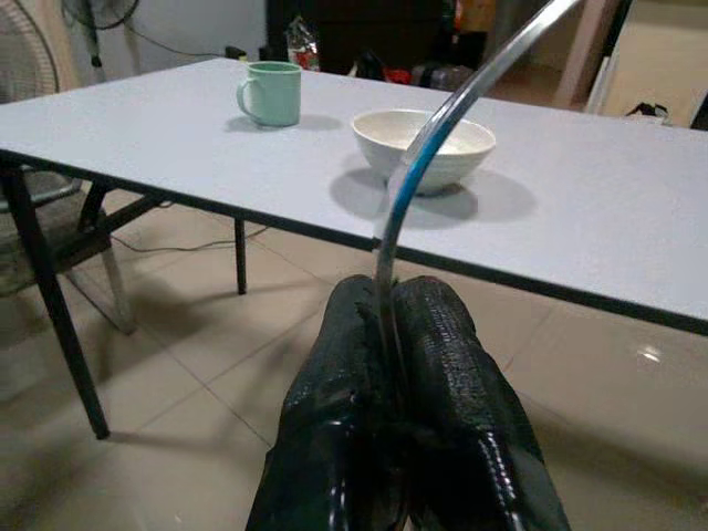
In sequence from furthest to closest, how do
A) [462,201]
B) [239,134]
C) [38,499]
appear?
[38,499]
[239,134]
[462,201]

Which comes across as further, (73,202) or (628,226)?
(73,202)

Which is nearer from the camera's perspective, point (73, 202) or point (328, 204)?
point (328, 204)

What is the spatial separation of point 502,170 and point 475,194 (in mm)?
80

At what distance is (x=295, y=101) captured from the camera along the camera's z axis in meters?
0.634

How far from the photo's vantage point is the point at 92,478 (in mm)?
869

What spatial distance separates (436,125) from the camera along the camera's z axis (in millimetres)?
66

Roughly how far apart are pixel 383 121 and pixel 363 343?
48.0 centimetres

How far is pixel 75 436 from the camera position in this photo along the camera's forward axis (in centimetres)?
93.0

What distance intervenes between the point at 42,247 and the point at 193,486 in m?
0.516

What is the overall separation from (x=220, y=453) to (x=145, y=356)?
34.3 cm

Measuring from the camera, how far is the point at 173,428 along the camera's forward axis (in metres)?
0.949

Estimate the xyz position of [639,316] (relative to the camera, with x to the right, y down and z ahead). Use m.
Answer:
(0.222, 0.042, 0.342)

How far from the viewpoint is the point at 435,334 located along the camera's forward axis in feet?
0.236

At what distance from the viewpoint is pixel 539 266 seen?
1.232ft

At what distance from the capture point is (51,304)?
782 millimetres

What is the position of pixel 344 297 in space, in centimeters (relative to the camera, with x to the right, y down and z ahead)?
(-0.1, 0.6, 8.4)
